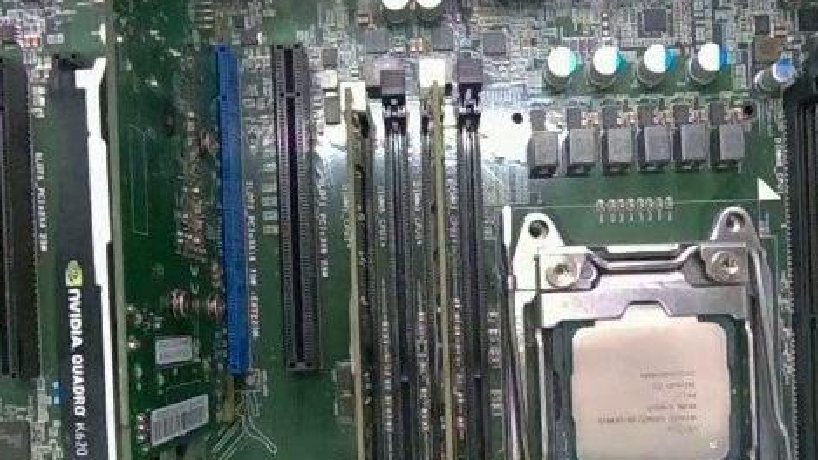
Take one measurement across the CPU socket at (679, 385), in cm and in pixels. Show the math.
Real size ≈ 7.6 cm
Opposite edges: (506, 393), (779, 381)
Apparent size = √((779 - 506)² + (393 - 381)²) = 273 px
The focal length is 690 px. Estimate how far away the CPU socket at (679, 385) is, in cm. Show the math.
Depth = focal length × real size / apparent size = 690 × 7.6 / 273 = 19.2 cm
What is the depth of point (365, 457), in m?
0.190
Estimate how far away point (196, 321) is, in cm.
16.3
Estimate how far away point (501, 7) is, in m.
0.197
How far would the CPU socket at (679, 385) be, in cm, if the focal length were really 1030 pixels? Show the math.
Depth = focal length × real size / apparent size = 1030 × 7.6 / 273 = 28.7 cm
